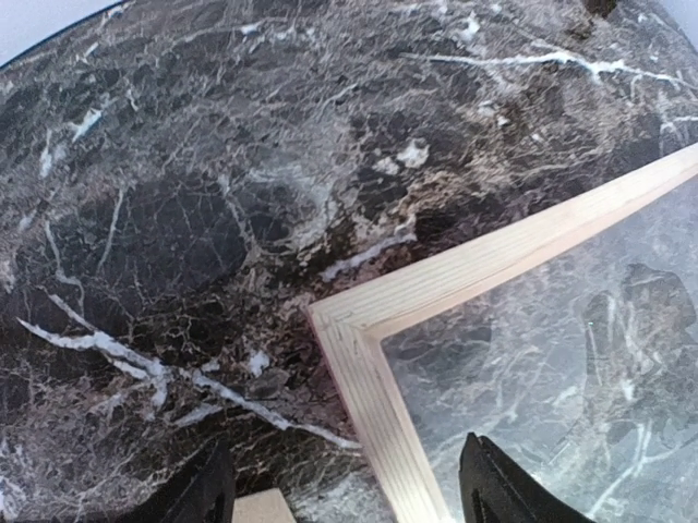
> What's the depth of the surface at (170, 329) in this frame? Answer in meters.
The camera is 0.132 meters from the surface at (170, 329).
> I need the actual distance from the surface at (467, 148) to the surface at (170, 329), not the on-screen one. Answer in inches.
Looks like 5.9 inches.
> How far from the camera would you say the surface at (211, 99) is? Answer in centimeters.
It's about 15.5 centimeters away.
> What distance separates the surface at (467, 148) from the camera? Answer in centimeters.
Close to 16.3 centimeters.
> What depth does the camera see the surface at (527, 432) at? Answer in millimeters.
Depth: 138 millimeters.
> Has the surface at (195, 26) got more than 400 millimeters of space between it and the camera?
No.
